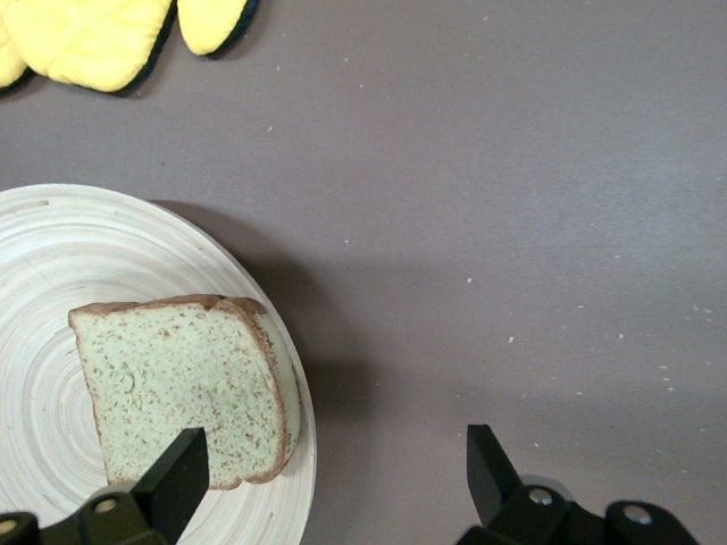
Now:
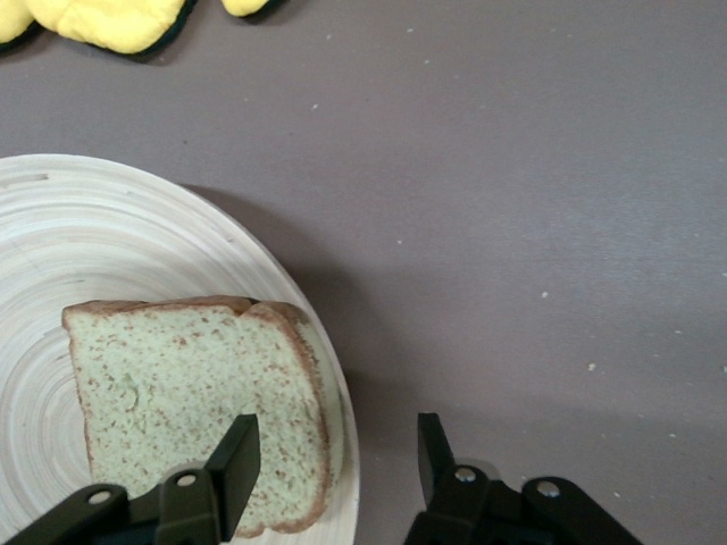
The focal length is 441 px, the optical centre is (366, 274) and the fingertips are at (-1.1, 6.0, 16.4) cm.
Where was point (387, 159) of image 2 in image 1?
[333, 171]
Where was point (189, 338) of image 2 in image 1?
[171, 330]
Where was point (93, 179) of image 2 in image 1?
[85, 203]
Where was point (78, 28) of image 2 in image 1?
[66, 73]
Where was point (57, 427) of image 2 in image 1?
[71, 410]
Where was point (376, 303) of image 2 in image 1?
[330, 293]
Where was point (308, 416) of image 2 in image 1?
[267, 388]
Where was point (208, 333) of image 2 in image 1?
[185, 325]
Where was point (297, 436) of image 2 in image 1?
[259, 404]
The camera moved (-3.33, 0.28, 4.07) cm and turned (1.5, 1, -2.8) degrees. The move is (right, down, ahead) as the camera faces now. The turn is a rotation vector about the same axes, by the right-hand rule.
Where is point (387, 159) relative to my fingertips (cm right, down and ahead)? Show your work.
In image 1: (333, 171)
Lens distortion: small
Corrected for the turn = (333, 171) rotated by (-1.5, -1, 2.8) degrees = (330, 181)
Shift in x = 330 − 387 = -57 px
Pixels from centre = 330 − 366 = -36 px
Depth = (focal length × move right − pixels from centre × move ahead) ÷ shift = (441 × (-3.33) − (-36) × 4.07) ÷ (-57) = (-1468.53 − (-146.52)) ÷ (-57) = -1322.01 ÷ (-57) = 23.2 cm
Right of the camera = (x − centre x) × depth ÷ focal length = (387 − 366) × 23.2 ÷ 441 = 1.1 cm
Down from the camera = (y − centre y) × depth ÷ focal length = (159 − 274) × 23.2 ÷ 441 = -6.0 cm
From the fingertips = (right, down, depth) − fingertips = (1.1, -6.0, 23.2) − (-1.1, 6.0, 16.4) = (2.2, -12.0, 6.8) cm
If I closed now, would that point be between the fingertips? no
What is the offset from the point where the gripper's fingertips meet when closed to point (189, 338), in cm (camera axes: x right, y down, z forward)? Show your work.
In image 1: (171, 330)
Lens distortion: small
Corrected for the turn = (171, 330) rotated by (-1.5, -1, 2.8) degrees = (158, 332)
Shift in x = 158 − 189 = -31 px
Pixels from centre = 158 − 366 = -208 px
Depth = (focal length × move right − pixels from centre × move ahead) ÷ shift = (441 × (-3.33) − (-208) × 4.07) ÷ (-31) = (-1468.53 − (-846.56)) ÷ (-31) = -621.97 ÷ (-31) = 20.1 cm
Right of the camera = (x − centre x) × depth ÷ focal length = (189 − 366) × 20.1 ÷ 441 = -8.1 cm
Down from the camera = (y − centre y) × depth ÷ focal length = (338 − 274) × 20.1 ÷ 441 = 2.9 cm
From the fingertips = (right, down, depth) − fingertips = (-8.1, 2.9, 20.1) − (-1.1, 6.0, 16.4) = (-7.0, -3.1, 3.7) cm
If I closed now, would that point be between the fingertips? no
